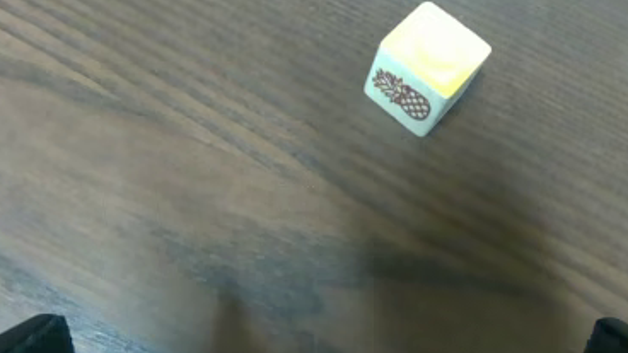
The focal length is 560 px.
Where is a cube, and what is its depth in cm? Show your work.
Position in the image: (430, 57)
Edge pixels: (388, 111), (458, 21)
Apparent span = √((458 - 388)² + (111 - 21)²) = 114 px
Physical span ≈ 4.0 cm
Distance = focal length · physical span / apparent span = 560 · 4.0 / 114 = 19.6 cm
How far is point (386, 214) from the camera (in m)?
0.19
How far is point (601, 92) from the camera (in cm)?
22.7
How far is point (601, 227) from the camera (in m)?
0.20
